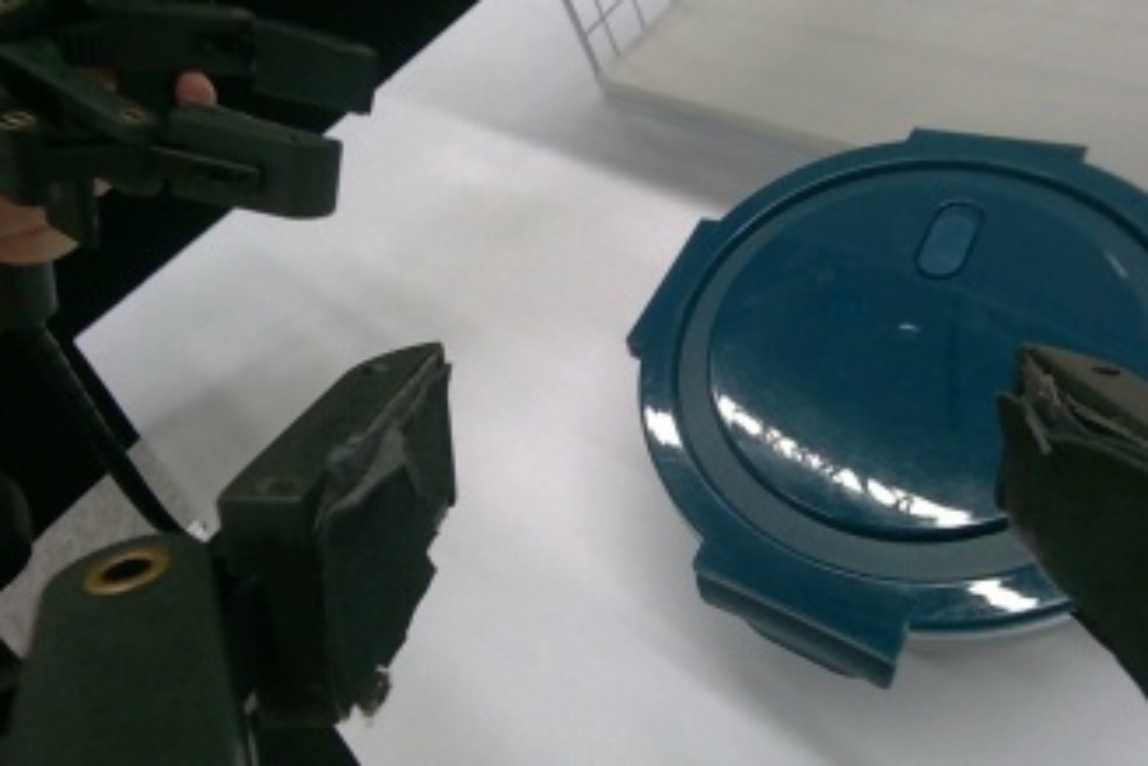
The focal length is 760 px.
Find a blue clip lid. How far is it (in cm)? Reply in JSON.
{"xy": [943, 250], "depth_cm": 20.4}
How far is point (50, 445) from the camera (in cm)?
113.1
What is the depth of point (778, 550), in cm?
17.6
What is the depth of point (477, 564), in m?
0.28
